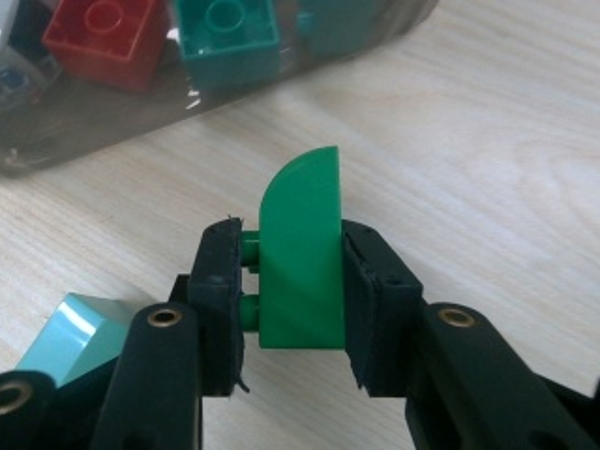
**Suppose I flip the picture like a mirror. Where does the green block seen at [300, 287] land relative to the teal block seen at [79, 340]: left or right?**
left

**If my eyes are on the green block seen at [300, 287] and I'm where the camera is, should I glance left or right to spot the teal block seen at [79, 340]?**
left

